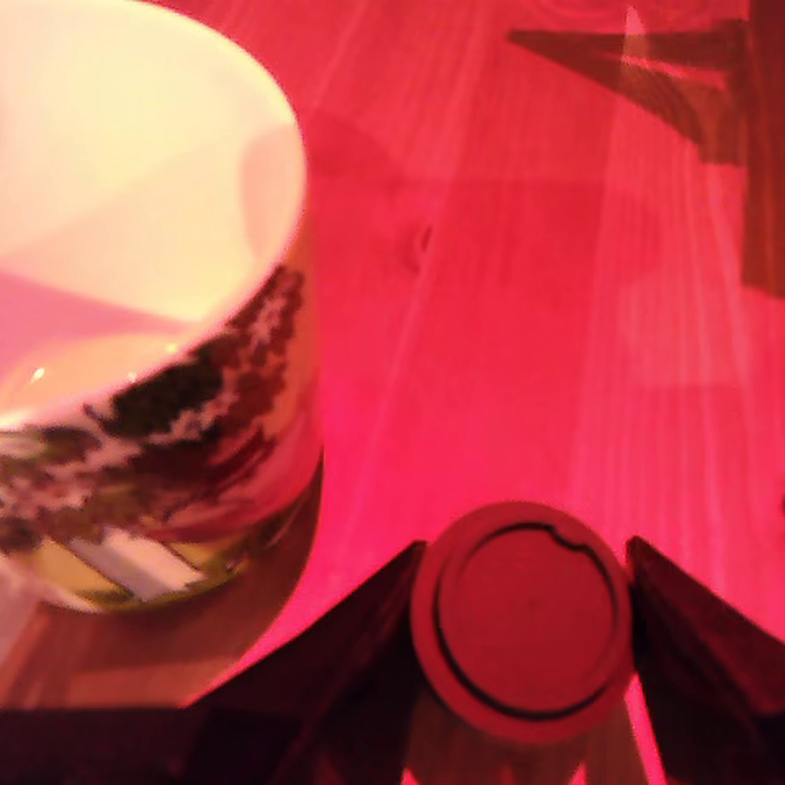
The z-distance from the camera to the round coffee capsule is 4 inches.
